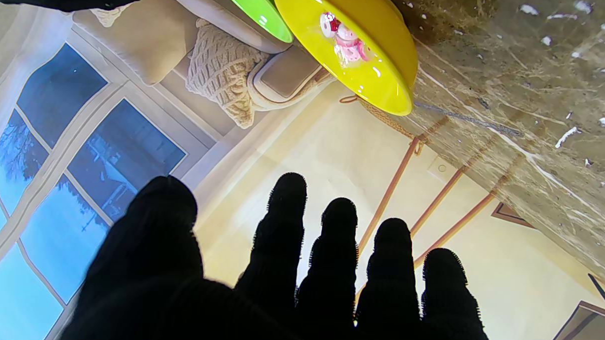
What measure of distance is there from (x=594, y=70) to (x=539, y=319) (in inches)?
21.84

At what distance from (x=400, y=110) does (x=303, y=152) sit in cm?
36.3

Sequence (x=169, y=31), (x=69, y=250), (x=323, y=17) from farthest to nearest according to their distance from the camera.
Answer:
(x=169, y=31), (x=69, y=250), (x=323, y=17)

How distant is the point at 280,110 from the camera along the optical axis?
60.0cm

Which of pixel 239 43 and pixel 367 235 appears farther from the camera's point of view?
pixel 239 43

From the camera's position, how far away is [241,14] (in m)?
0.637

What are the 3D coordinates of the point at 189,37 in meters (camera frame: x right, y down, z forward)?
(-0.273, -0.320, 0.661)

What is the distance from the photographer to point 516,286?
0.494 metres

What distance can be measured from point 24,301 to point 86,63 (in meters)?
0.555

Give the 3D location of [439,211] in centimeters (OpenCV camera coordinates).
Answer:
(27.3, 8.3, 54.0)

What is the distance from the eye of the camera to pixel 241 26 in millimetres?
628

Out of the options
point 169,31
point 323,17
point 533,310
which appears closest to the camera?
point 323,17

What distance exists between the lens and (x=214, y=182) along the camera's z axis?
572 millimetres

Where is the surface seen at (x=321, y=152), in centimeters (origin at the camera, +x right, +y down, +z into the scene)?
(4.1, -3.7, 59.2)

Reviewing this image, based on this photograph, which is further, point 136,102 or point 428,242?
point 136,102

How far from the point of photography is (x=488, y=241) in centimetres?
51.4

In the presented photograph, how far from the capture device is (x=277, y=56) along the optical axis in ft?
2.021

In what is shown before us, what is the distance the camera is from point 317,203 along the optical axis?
1.892 ft

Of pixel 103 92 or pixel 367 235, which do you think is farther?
pixel 103 92

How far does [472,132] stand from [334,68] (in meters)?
0.167

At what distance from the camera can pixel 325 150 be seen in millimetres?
592

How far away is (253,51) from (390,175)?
1.346ft

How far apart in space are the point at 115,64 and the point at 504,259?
3.048ft
